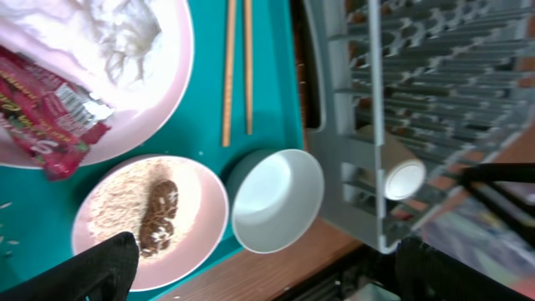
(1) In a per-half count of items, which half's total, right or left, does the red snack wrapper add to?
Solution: Left.
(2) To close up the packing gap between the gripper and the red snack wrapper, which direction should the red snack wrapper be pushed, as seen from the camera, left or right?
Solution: Right.
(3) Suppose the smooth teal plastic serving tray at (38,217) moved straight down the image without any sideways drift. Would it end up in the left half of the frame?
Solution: Yes.
